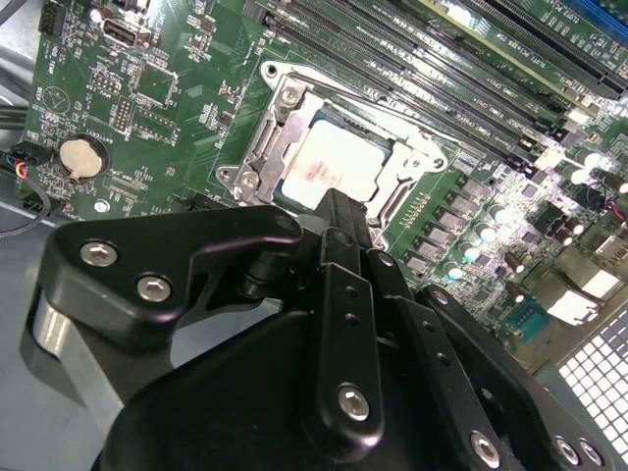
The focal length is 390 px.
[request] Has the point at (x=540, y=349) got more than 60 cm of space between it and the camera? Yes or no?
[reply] No
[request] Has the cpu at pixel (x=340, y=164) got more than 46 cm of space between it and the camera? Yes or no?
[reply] No
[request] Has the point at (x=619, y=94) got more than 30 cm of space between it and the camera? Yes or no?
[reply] No
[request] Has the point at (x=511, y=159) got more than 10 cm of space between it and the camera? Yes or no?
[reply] Yes
